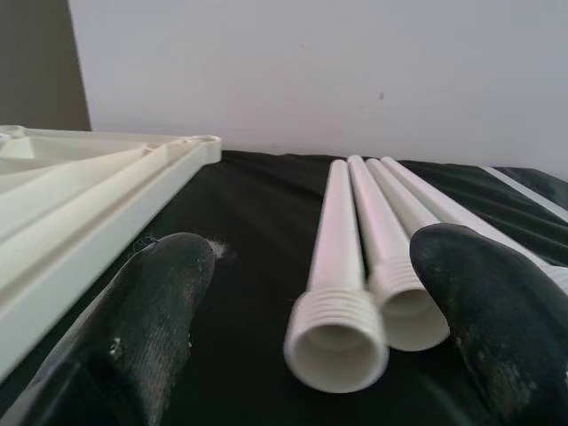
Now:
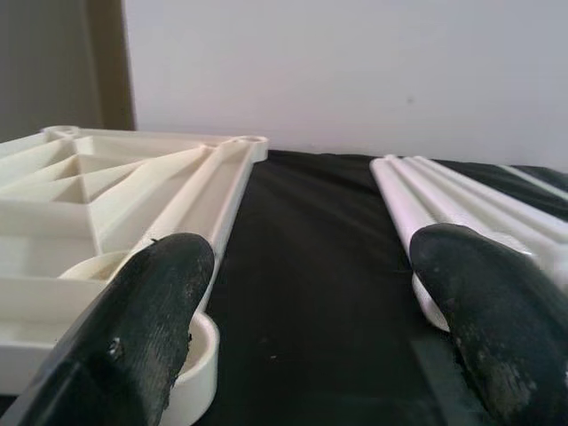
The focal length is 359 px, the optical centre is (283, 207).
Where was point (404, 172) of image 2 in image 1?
[358, 174]
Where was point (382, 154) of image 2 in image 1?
[347, 155]
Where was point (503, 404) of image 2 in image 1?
on the gripper
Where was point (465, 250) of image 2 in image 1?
on the gripper
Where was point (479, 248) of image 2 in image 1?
on the gripper
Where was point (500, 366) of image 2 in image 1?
on the gripper
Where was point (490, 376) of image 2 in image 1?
on the gripper
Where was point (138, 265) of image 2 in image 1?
on the gripper
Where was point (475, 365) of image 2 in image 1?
on the gripper
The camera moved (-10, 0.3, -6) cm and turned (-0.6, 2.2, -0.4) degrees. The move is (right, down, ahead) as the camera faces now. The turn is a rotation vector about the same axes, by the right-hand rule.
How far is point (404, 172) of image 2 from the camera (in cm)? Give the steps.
Same point in image 1: (358, 174)
Lens distortion: small
Corrected for the turn = (358, 174) rotated by (0.6, -2.2, 0.4) degrees = (344, 171)
Shift in x = 344 - 404 = -60 px
Pixels from centre = 344 - 283 = 61 px
Depth = (focal length * move right - pixels from centre * move ahead) / shift = (359 * (-10) - 61 * (-6)) / (-60) = (-3590 - (-366)) / (-60) = -3224 / (-60) = 53.7 cm
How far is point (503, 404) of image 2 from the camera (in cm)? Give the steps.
Same point in image 1: it moves with the camera, so can't triangulate
Depth by eye: about 6.4 cm
